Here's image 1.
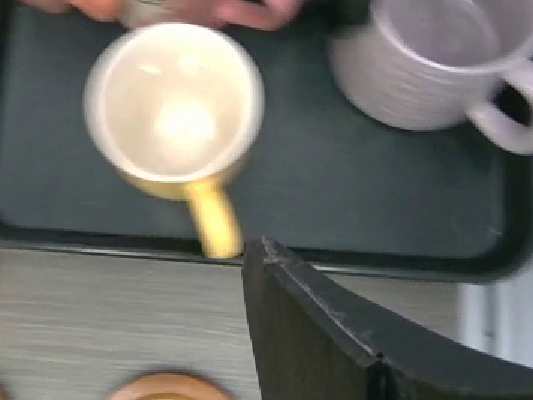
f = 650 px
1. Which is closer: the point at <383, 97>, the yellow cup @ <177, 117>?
the yellow cup @ <177, 117>
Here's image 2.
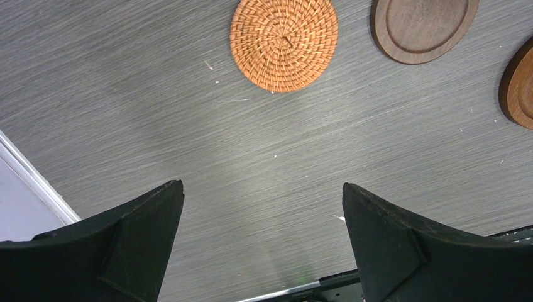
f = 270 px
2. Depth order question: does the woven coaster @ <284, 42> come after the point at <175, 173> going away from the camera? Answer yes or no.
no
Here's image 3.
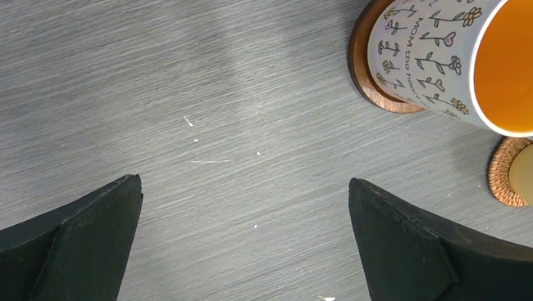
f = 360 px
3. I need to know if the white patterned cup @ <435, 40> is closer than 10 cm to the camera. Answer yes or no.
no
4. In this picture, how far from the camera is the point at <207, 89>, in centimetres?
28.6 cm
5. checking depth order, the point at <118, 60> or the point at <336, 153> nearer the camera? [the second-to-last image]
the point at <118, 60>
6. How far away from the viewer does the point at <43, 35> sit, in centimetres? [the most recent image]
24.7 cm
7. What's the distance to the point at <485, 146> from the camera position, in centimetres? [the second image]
30.2 cm
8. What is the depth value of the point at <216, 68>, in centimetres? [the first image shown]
32.5 cm
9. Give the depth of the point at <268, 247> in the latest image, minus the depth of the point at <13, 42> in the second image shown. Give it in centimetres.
9.6 cm
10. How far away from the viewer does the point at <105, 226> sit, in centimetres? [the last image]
11.2 cm
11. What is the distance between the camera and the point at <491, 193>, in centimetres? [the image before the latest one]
33.2 cm
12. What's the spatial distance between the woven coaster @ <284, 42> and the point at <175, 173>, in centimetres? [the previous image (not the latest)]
19.0 cm
